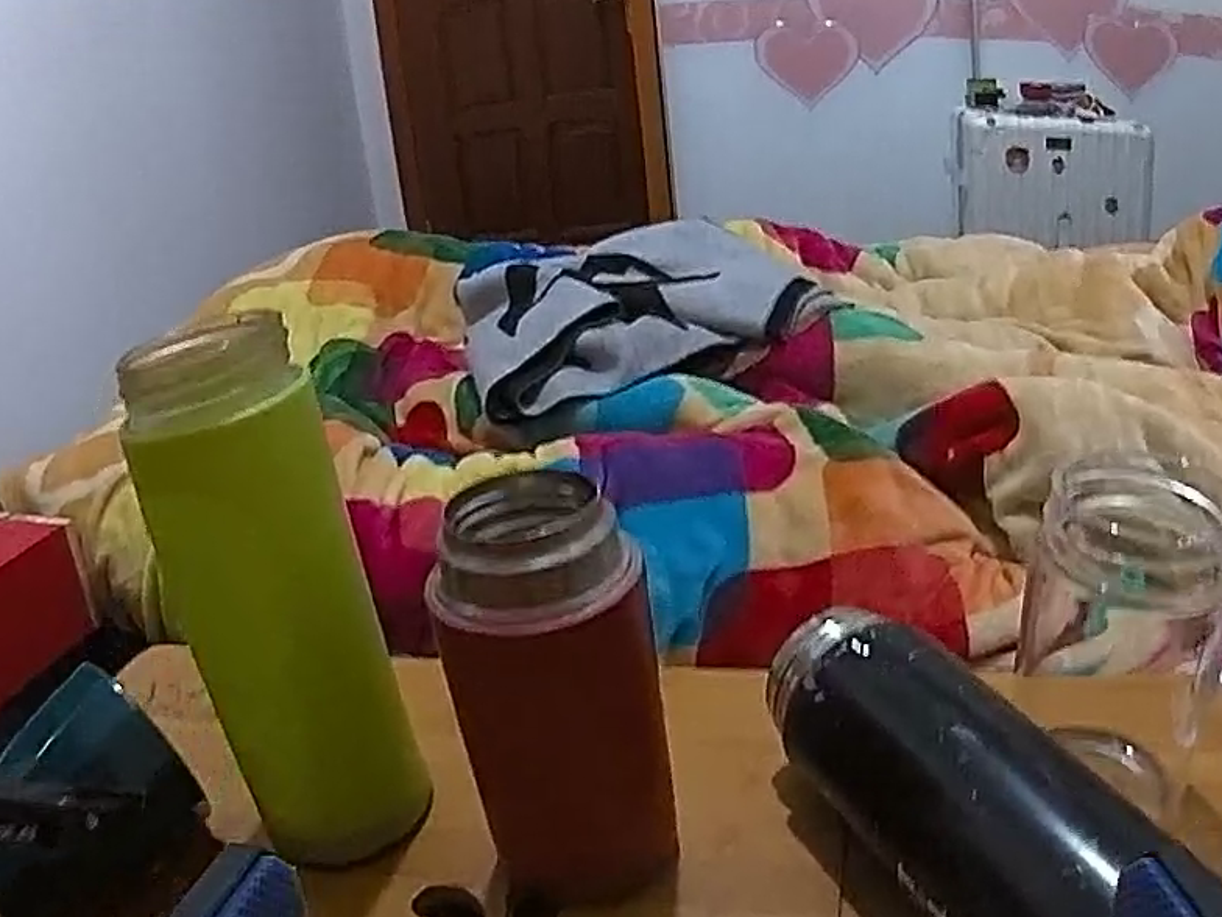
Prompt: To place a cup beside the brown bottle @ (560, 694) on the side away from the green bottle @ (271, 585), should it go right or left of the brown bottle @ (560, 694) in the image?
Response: right

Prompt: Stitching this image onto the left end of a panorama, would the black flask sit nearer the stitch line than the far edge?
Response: yes

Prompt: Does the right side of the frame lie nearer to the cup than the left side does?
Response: no

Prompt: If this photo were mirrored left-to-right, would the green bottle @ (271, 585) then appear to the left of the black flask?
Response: no

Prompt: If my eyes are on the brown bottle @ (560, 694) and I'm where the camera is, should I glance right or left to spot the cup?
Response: left

